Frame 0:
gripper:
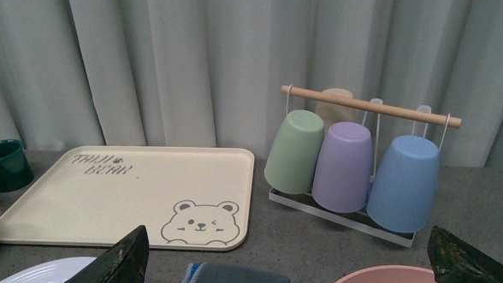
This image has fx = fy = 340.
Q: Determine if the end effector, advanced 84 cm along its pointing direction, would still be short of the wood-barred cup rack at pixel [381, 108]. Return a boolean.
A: False
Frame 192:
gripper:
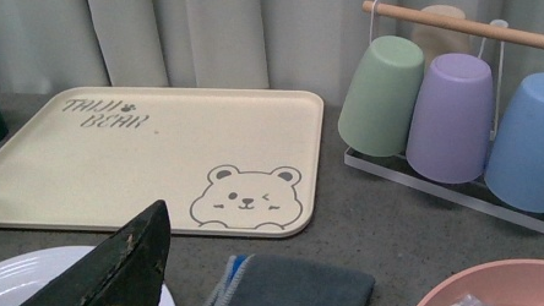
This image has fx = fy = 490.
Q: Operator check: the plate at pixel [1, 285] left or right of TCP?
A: Left.
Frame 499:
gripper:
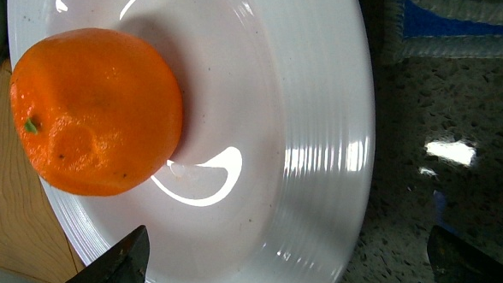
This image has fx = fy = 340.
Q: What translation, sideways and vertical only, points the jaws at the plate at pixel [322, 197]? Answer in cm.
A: Right 1.3 cm and up 0.8 cm.
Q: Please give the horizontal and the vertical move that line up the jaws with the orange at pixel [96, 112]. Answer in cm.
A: Left 6.7 cm and up 2.1 cm.
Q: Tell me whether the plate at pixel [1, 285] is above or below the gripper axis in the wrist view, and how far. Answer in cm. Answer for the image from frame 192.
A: Down 26.2 cm.
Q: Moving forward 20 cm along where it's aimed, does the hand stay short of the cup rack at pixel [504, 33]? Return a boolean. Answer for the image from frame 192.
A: True
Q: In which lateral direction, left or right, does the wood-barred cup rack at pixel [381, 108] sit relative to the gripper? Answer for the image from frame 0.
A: Right.
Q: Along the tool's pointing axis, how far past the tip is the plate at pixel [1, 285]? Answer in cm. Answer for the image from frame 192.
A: 19.4 cm.
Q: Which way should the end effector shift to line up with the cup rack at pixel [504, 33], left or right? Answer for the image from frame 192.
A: Right.
